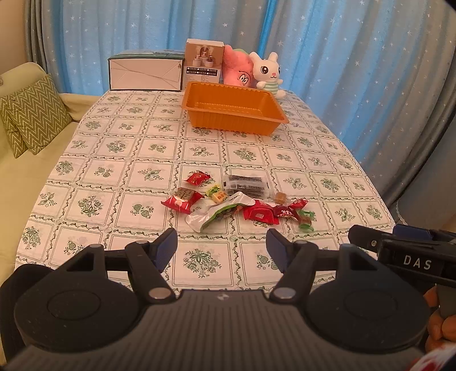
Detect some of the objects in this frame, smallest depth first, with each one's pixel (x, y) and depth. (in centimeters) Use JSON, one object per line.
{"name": "red snack packet", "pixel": [182, 200], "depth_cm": 33.6}
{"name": "red snack packet", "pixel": [262, 212], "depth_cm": 35.9}
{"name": "red snack packet", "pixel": [279, 211], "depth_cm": 36.6}
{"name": "red snack packet", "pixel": [300, 203], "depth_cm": 38.4}
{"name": "red snack packet", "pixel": [197, 177], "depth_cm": 39.7}
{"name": "small brown candy", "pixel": [280, 198], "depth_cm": 40.0}
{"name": "white box", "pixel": [134, 70], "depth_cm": 63.6}
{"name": "orange plastic basket", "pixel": [219, 106], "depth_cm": 66.2}
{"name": "brown cardboard box", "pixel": [203, 61], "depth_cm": 66.7}
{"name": "white rabbit plush toy", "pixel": [266, 72], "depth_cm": 69.0}
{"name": "pink plush toy", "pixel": [237, 65], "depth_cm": 70.7}

